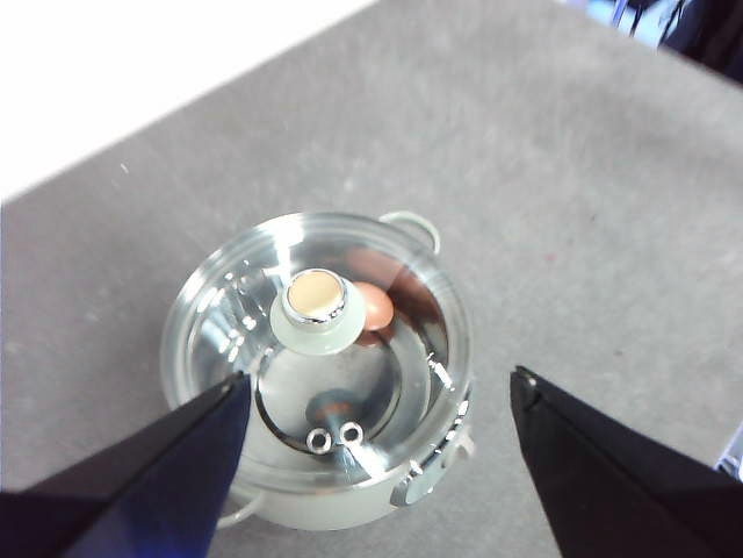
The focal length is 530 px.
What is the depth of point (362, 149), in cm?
72.8
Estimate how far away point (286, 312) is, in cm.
37.1
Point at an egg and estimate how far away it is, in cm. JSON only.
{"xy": [380, 310], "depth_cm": 49.7}
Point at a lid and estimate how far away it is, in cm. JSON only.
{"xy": [339, 313], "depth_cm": 36.6}
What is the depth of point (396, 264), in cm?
48.1
